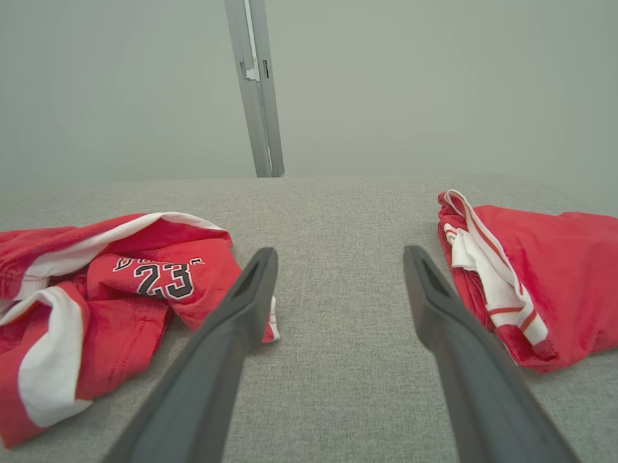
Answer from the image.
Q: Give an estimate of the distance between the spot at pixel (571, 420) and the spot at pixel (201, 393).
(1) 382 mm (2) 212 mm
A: 2
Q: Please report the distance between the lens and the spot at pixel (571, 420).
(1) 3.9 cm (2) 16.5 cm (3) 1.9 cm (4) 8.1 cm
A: 2
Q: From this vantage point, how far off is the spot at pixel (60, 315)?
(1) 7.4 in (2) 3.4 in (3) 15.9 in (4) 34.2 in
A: 1
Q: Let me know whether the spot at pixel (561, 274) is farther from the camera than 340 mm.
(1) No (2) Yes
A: 1
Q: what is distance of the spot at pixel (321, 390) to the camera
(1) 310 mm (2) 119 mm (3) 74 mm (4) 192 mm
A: 4
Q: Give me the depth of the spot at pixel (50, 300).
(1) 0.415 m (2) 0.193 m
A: 2
